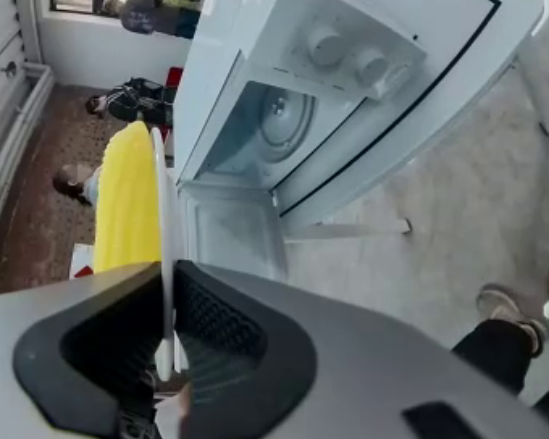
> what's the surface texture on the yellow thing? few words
rows of bumpy kernels
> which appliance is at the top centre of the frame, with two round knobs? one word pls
Microwave
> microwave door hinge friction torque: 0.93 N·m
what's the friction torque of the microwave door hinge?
The microwave door hinge friction torque is 0.93 N·m.
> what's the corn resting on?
The corn is on a white plate.
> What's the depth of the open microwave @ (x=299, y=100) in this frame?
472 mm
